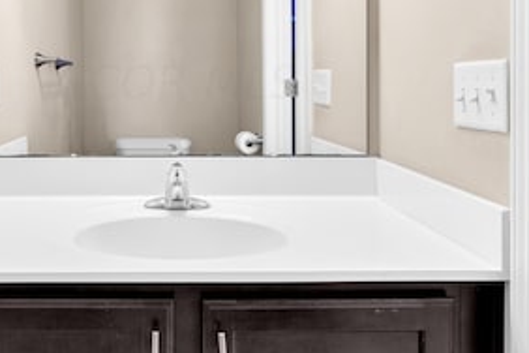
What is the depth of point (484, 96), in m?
1.181
